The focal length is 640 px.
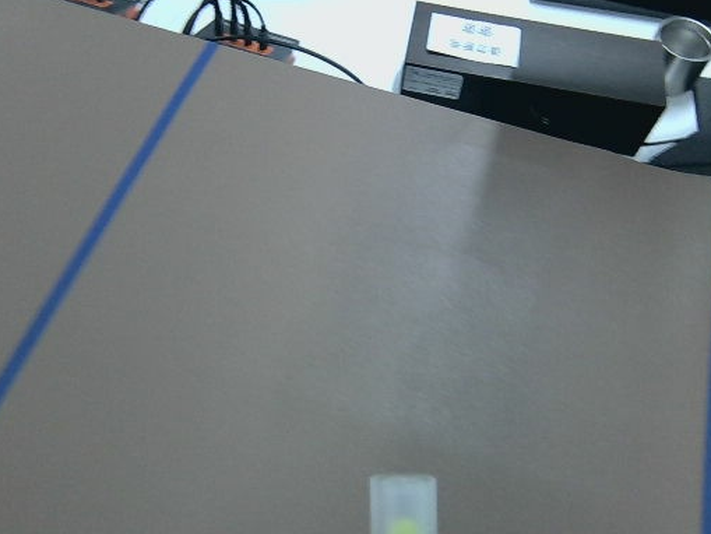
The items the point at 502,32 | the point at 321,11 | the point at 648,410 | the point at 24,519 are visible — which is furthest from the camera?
the point at 321,11

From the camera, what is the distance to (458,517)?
0.363 meters

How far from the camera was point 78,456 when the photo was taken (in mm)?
370

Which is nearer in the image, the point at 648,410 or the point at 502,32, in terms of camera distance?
the point at 648,410

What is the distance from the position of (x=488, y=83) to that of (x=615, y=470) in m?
0.282

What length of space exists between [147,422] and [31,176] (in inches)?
8.00

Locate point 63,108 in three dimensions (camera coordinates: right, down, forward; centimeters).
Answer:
(-22.2, -12.0, 48.3)

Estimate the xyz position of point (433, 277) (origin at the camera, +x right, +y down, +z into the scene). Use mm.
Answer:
(52, 7, 428)

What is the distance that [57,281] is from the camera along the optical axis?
0.415 m

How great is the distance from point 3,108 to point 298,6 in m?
0.344

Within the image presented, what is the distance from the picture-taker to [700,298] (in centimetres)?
42.7

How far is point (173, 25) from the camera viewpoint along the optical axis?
671 mm

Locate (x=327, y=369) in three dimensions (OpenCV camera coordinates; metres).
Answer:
(-0.017, 0.063, 0.398)

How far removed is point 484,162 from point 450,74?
0.074 meters

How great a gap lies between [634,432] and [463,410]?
10.2cm

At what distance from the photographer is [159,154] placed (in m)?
0.464

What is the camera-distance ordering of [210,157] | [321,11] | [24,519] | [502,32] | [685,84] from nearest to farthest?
1. [24,519]
2. [210,157]
3. [502,32]
4. [685,84]
5. [321,11]

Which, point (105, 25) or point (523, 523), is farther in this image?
point (105, 25)

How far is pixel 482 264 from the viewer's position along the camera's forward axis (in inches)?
17.08

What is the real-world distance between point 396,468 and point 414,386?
50 millimetres

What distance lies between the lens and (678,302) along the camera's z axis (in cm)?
42.5

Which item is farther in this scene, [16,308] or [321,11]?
[321,11]

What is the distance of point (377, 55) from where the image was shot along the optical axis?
662 millimetres
